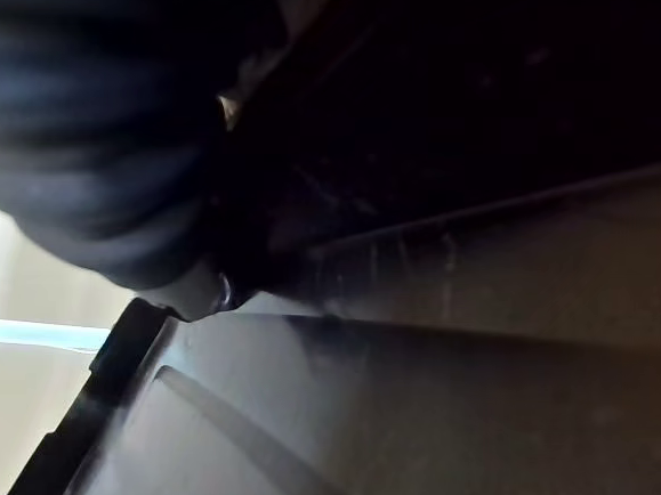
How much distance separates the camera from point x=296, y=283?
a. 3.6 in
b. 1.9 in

a. 3.6 in

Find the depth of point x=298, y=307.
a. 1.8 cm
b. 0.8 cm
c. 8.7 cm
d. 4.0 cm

c. 8.7 cm

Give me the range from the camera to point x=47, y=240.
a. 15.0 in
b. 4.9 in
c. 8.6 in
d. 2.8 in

d. 2.8 in

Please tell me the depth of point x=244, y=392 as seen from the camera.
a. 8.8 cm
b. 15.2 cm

a. 8.8 cm

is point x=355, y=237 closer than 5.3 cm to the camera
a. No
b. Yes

a. No

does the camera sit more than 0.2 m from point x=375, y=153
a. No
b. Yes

a. No

